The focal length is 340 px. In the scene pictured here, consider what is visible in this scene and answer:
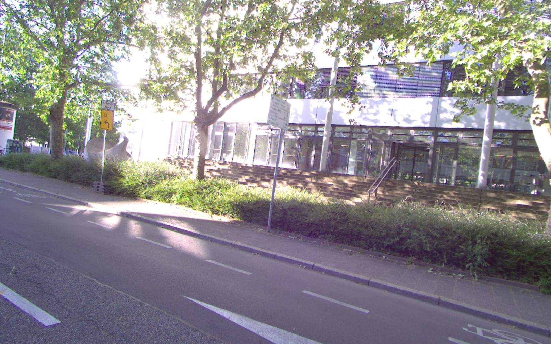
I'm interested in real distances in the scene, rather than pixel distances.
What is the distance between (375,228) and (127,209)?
7.24 m

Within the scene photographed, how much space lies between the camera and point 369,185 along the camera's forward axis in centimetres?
1625

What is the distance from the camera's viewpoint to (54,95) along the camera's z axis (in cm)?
1790

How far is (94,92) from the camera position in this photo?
1924 centimetres

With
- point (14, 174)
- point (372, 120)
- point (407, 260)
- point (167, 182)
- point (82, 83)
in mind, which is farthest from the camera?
point (372, 120)

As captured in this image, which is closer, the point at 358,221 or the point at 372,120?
the point at 358,221

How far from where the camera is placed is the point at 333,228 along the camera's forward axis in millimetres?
8631

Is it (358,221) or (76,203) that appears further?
(76,203)

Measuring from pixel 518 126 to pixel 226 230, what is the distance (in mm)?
16522

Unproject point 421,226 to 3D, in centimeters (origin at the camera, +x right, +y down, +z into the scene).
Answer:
(326, 118, 754)

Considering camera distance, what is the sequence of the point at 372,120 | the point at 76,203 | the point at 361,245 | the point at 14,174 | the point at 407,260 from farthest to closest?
the point at 372,120, the point at 14,174, the point at 76,203, the point at 361,245, the point at 407,260

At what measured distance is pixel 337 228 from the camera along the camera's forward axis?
8.65 m

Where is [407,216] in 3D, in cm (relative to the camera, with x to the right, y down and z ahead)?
(288, 94, 737)

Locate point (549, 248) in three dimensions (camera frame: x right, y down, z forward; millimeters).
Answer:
(5146, 1388, 6360)

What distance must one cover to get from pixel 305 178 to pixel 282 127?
8.67 m

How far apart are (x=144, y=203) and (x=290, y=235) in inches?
227

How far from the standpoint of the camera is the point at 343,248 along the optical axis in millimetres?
8280

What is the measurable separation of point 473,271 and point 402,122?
1459 cm

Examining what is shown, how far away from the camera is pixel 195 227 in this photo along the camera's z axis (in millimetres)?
8853

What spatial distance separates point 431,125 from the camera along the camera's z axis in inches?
765

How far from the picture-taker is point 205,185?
11.5 meters

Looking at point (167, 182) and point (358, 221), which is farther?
point (167, 182)

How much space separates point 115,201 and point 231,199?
4357mm
